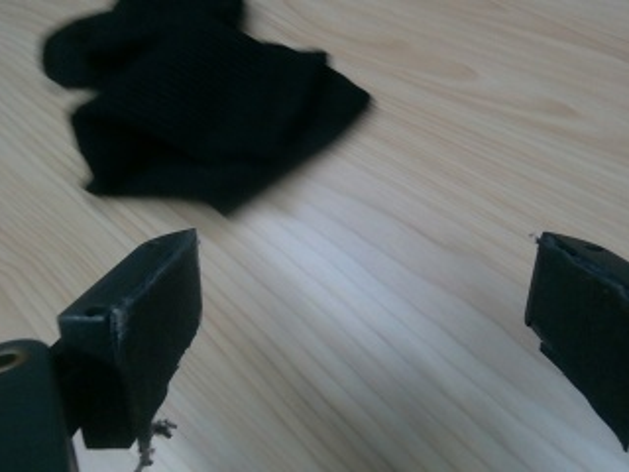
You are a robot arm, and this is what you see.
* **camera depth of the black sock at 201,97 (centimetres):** 18.2
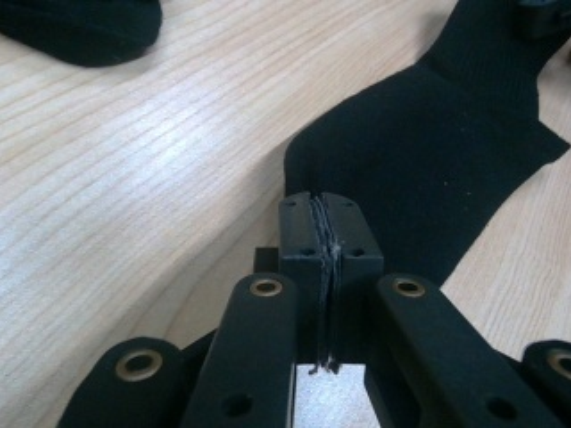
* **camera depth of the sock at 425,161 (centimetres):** 17.2
